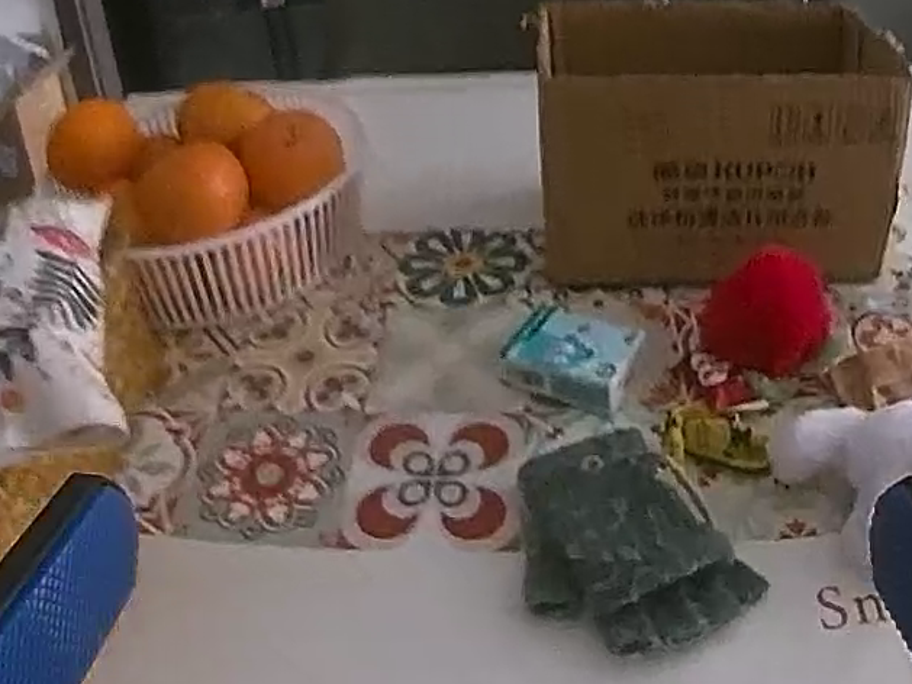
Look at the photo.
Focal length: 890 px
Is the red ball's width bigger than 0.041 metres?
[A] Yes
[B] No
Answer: [A] Yes
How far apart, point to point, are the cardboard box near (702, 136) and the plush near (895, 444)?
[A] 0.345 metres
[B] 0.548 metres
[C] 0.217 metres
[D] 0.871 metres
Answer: [C] 0.217 metres
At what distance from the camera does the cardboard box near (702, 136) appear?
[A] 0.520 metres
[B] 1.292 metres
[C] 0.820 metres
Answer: [A] 0.520 metres
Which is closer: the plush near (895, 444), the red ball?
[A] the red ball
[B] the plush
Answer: [B] the plush
